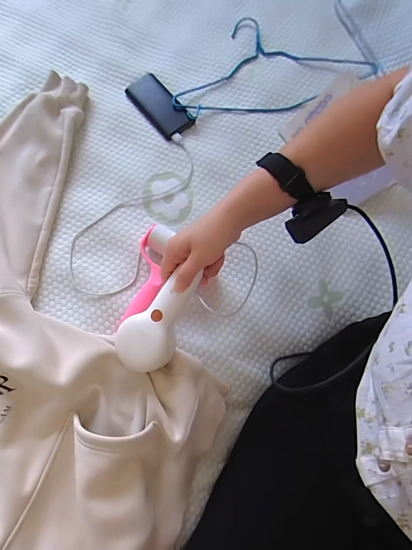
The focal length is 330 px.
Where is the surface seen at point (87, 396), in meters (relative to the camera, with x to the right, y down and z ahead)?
(-0.168, 0.173, 0.436)

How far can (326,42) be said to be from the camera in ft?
2.403

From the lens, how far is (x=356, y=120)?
381 mm

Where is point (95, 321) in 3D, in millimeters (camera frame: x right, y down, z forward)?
(-180, 77, 511)

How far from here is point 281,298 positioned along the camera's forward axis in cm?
56.9

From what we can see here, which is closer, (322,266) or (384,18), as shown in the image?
(322,266)

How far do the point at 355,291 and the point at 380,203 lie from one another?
0.568ft

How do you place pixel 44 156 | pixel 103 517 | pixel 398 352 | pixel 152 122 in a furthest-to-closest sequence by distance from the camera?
pixel 152 122, pixel 44 156, pixel 103 517, pixel 398 352

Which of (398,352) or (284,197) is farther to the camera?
(284,197)

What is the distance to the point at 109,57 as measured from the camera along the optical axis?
709 millimetres

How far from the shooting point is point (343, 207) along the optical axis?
43.6cm

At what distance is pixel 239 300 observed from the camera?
549 millimetres

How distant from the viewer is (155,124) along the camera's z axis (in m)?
0.662

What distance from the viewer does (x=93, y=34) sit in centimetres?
72.4

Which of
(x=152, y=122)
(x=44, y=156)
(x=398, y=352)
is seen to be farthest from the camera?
(x=152, y=122)

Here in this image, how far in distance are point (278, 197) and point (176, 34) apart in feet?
1.777

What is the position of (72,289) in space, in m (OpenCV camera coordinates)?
(-0.222, 0.026, 0.524)

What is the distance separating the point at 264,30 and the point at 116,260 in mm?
562

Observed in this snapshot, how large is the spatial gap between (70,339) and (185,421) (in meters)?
0.199

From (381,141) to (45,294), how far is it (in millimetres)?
483

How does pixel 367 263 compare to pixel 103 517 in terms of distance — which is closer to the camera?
pixel 103 517

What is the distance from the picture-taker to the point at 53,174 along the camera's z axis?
58.5 centimetres

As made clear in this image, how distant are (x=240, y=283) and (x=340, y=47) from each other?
52.2cm
